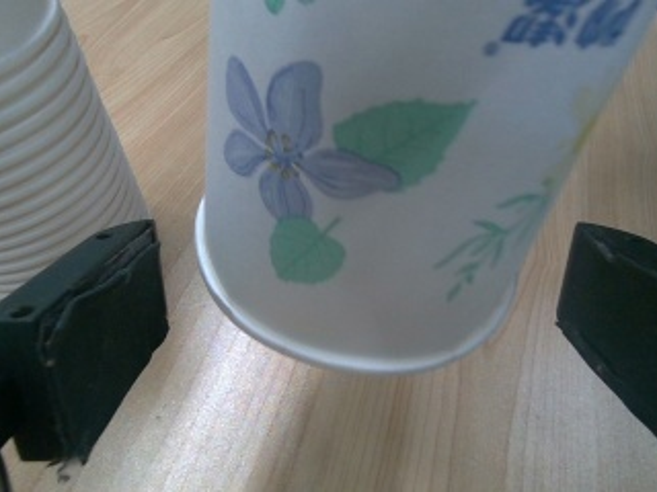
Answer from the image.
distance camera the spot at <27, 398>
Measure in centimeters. It's about 6.3 cm away.
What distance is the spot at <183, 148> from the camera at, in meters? It's about 0.234 m away.
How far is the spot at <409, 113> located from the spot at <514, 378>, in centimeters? Somewhere around 13.8 cm.
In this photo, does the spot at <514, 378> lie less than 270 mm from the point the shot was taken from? yes
